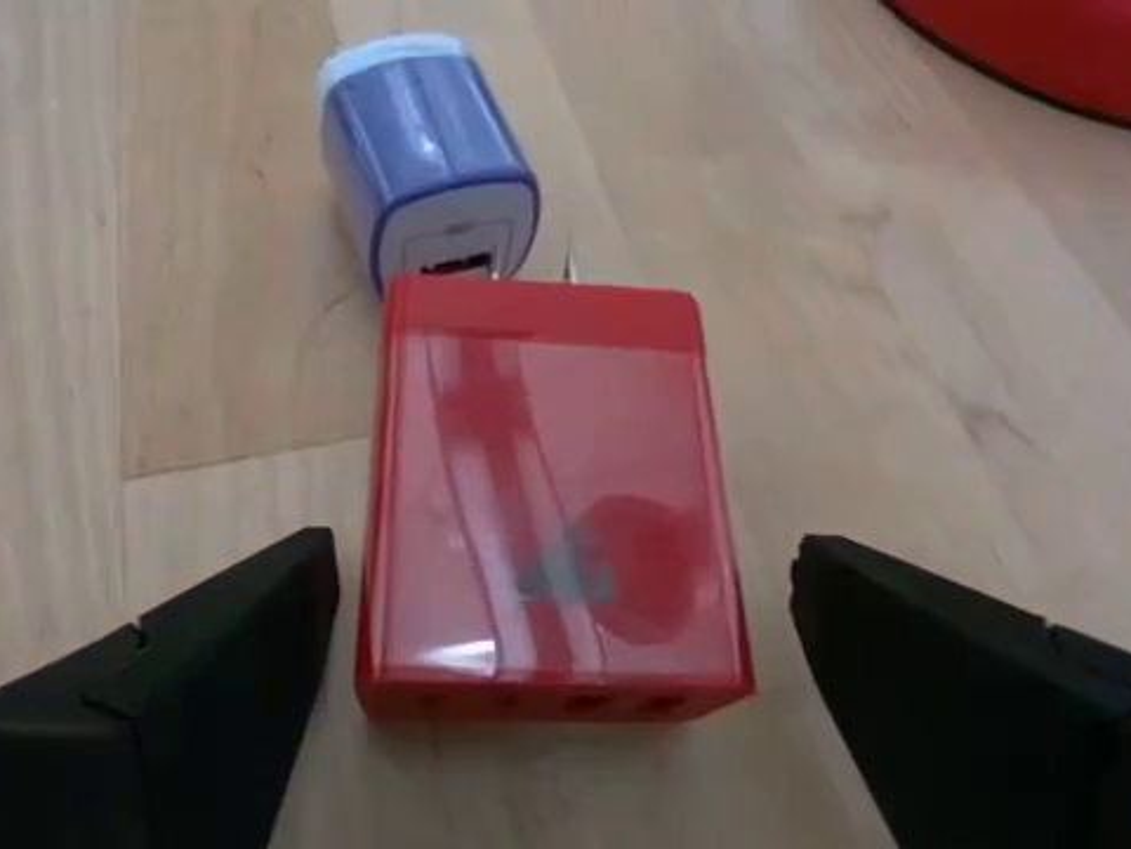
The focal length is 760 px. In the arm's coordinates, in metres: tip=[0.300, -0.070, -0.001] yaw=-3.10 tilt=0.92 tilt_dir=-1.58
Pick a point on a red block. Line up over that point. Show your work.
Red block: at (552, 600)
Where the gripper would land: (558, 558)
Offset right in the image ~ -0.005 m
Offset up in the image ~ -0.013 m
Image right, in the arm's axes = (cos(yaw), sin(yaw)) = (cos(-3.10), sin(-3.10)) = (-0.999, -0.042)
Image up, in the arm's axes = (-sin(yaw), cos(yaw)) = (0.042, -0.999)
Move = offset right * image right + offset up * image up = -0.005 * (-0.999, -0.042) + (-0.013) * (0.042, -0.999) = (0.004, 0.013) m
Goal = tip + move = (0.300, -0.070) + (0.004, 0.013) = (0.304, -0.057) m
Length of the move = sqrt(0.004**2 + 0.013**2) = 0.014 m
Lined up to begin with (within 0.02 m)? 0.014 < 0.02, so yes
